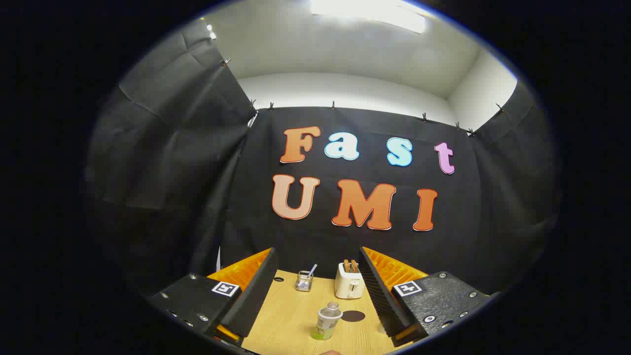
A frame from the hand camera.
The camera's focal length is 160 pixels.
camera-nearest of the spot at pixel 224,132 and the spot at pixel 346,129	the spot at pixel 224,132
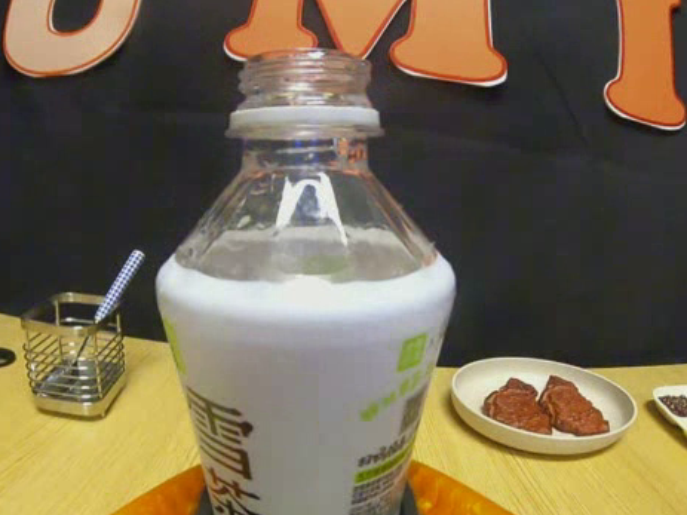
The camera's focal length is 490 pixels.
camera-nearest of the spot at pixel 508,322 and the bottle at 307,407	the bottle at 307,407
